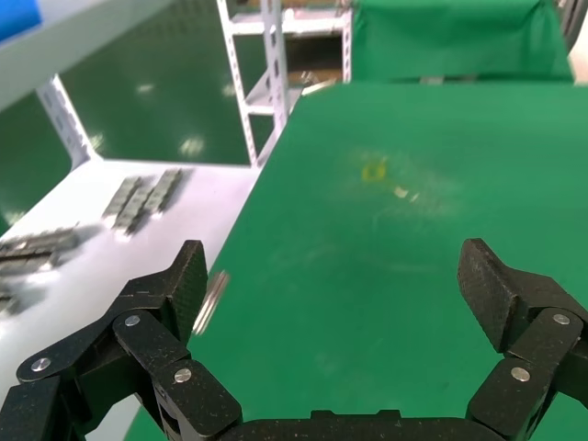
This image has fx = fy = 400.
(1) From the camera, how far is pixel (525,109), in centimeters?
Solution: 61.9 cm or so.
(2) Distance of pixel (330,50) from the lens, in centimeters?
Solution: 166.0 cm.
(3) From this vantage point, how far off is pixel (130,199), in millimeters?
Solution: Its depth is about 678 mm.
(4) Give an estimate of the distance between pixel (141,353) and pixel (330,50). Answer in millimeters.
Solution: Somewhere around 1742 mm.
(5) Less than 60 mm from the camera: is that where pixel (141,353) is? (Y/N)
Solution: N.
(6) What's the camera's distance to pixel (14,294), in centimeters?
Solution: It's 53.2 cm away.
